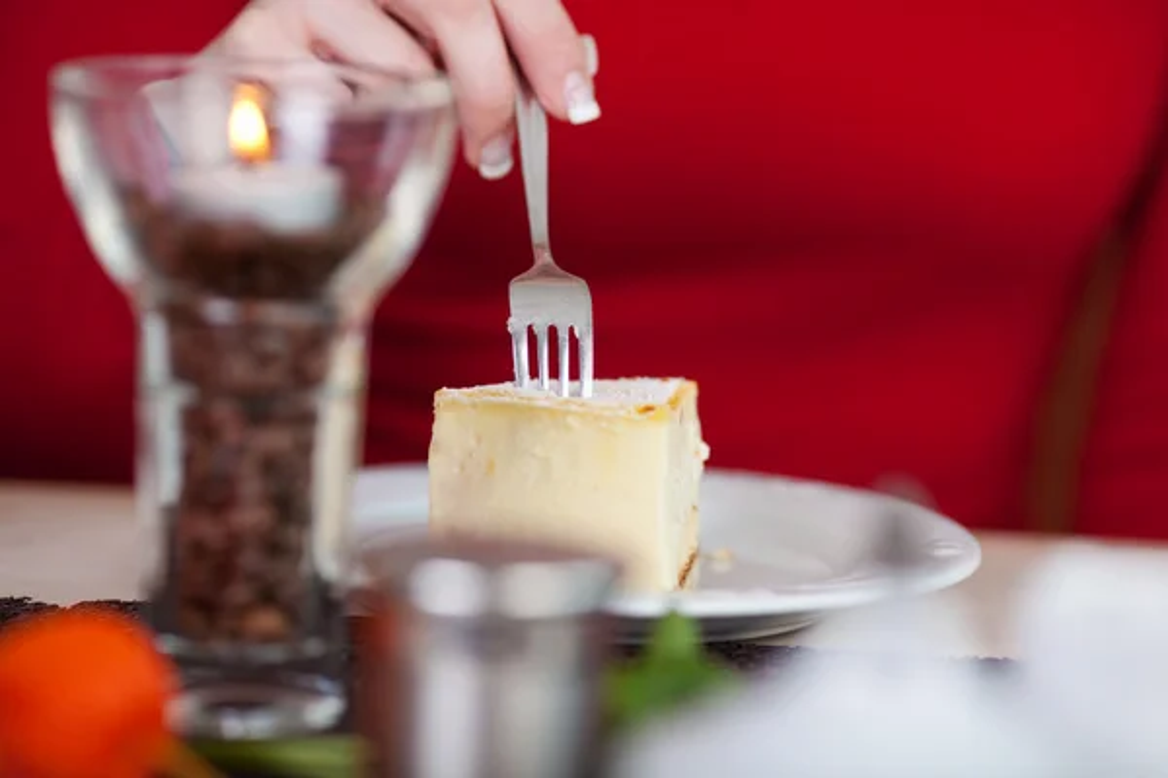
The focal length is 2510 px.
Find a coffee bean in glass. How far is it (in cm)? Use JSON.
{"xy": [252, 343], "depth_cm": 53.6}
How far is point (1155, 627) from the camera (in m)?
0.558
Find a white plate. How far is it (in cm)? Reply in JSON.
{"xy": [758, 547], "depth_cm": 80.3}
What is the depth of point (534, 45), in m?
0.791
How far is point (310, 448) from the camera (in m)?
0.546
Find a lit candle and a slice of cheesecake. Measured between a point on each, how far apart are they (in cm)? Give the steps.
Lit candle: pixel (259, 179), depth ~ 53.9 cm
Slice of cheesecake: pixel (575, 471), depth ~ 71.7 cm
Difference in the image plane ~ 9.6 cm
Depth difference = 71.7 - 53.9 = 17.8 cm
Distance = sqrt(difference in the image plane**2 + depth difference**2) = sqrt(9.6**2 + 17.8**2) = 20.2 cm
